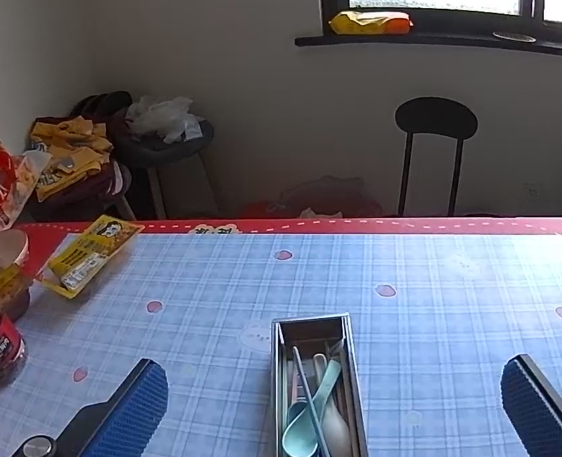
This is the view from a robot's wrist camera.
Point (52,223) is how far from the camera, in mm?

approximately 881 mm

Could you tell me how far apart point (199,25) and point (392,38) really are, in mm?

approximately 625 mm

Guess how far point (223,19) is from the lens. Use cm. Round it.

approximately 122 cm

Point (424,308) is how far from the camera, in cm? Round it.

approximately 54 cm

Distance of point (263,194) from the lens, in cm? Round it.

approximately 157 cm

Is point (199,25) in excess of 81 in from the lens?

no

